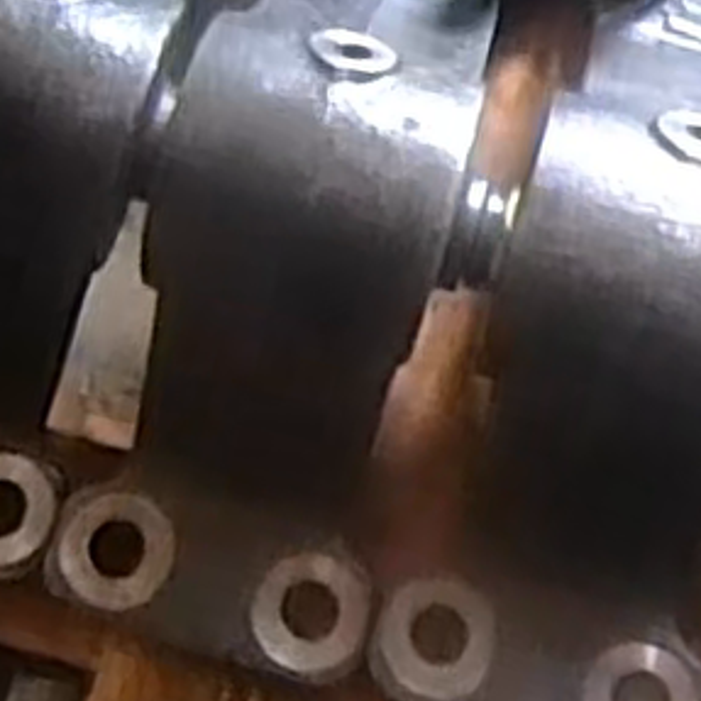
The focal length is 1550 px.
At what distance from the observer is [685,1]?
0.419 meters

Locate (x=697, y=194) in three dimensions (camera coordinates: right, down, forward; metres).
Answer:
(0.076, -0.034, 0.343)

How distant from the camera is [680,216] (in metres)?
0.339

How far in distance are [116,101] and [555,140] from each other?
3.94 inches

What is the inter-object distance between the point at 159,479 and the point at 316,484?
0.039 meters

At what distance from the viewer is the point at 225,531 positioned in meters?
0.393

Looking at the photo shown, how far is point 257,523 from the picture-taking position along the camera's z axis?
0.394 metres

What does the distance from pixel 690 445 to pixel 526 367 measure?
0.043 meters

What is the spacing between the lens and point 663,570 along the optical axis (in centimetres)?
38.2

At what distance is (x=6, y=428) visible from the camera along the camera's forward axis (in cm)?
40.3

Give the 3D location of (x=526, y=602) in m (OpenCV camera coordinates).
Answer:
(0.043, 0.061, 0.392)

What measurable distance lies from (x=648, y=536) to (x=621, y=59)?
0.121 meters

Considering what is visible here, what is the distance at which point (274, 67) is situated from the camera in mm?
348

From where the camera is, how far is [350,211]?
341mm

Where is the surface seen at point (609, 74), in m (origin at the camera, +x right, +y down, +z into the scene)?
(0.065, -0.069, 0.388)

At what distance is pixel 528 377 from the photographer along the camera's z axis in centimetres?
35.3

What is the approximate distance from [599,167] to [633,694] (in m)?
0.131
